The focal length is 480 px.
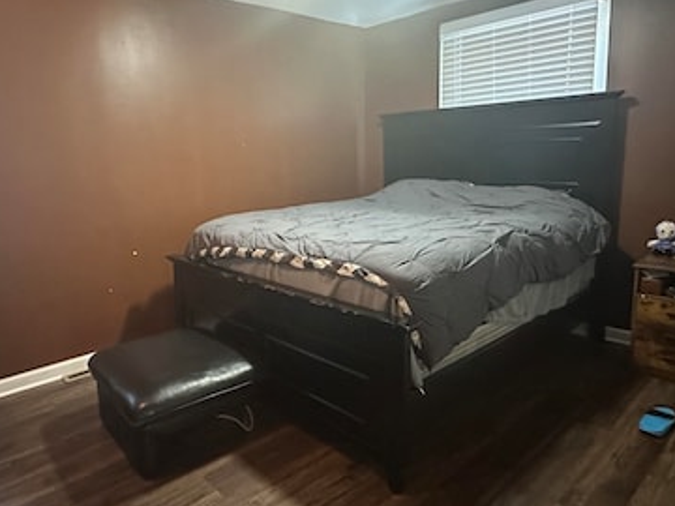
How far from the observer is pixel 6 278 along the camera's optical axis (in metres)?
2.27

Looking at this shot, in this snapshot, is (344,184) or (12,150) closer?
(12,150)

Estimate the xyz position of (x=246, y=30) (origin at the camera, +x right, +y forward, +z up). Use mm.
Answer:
(-687, 3365, 1651)

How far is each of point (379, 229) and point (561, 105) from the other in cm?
177

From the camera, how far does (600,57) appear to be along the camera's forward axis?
340cm

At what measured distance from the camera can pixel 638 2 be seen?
3228 mm

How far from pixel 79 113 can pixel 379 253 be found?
6.16 ft

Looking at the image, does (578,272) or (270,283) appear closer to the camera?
(270,283)

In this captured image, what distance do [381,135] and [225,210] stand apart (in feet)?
5.83

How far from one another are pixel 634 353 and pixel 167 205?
2.86 m

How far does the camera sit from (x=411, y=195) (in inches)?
147

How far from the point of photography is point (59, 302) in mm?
2517

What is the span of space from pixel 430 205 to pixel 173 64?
6.55 feet

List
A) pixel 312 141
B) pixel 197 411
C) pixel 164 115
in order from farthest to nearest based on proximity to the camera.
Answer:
pixel 312 141, pixel 164 115, pixel 197 411

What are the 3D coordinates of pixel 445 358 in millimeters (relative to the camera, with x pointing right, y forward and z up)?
(387, 2045, -404)

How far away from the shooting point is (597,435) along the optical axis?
95.2 inches

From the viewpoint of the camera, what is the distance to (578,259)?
2.94 meters

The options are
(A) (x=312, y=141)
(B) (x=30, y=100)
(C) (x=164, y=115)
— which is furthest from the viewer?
(A) (x=312, y=141)

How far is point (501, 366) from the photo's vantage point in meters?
2.53

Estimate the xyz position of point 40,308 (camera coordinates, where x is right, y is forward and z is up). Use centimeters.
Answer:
(-169, 244, -32)

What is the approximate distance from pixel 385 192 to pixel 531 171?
99 cm

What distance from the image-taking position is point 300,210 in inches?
122

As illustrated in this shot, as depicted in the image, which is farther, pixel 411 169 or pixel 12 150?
pixel 411 169
